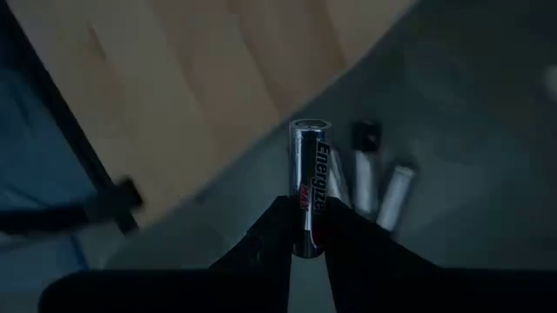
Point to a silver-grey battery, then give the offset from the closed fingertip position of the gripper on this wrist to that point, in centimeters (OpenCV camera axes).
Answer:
(308, 193), offset (-0.2, -0.8, -2.4)

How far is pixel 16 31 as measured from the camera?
20.3 centimetres

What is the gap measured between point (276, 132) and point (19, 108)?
0.710 ft

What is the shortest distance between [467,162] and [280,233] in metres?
0.121

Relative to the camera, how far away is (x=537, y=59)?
12.4 cm

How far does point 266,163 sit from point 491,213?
0.126 metres

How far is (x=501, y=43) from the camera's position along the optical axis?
0.126 meters

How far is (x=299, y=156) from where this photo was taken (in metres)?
0.083

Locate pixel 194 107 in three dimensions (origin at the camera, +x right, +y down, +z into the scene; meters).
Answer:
(-0.054, -0.033, 0.180)

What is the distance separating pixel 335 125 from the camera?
157mm

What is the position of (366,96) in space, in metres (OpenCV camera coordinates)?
(0.046, -0.033, 0.148)

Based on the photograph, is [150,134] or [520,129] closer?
[520,129]

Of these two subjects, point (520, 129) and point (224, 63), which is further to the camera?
point (224, 63)

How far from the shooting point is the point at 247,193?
0.187 m

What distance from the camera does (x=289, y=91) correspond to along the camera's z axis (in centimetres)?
16.0

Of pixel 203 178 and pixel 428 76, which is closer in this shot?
pixel 428 76

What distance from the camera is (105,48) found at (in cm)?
18.6

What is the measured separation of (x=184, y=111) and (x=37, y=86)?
4.98 inches
